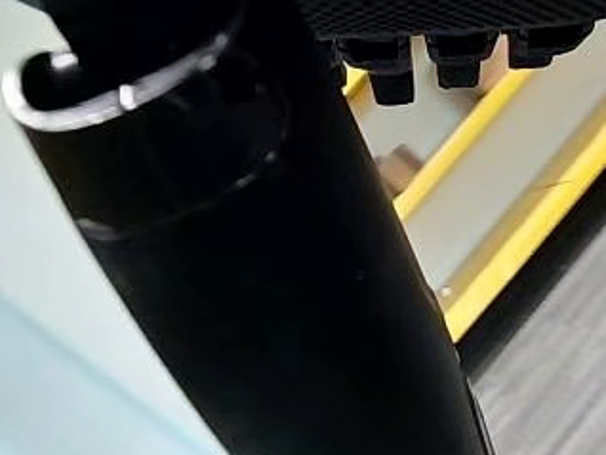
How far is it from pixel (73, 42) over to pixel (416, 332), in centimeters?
~5.1 centimeters.
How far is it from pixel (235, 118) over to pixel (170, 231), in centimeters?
~1.4 centimeters.
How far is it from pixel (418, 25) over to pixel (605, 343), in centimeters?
~137.7 centimeters.
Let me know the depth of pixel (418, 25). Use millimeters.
~88 millimeters.
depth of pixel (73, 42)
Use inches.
~2.6 inches.
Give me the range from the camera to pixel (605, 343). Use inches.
~48.9 inches.
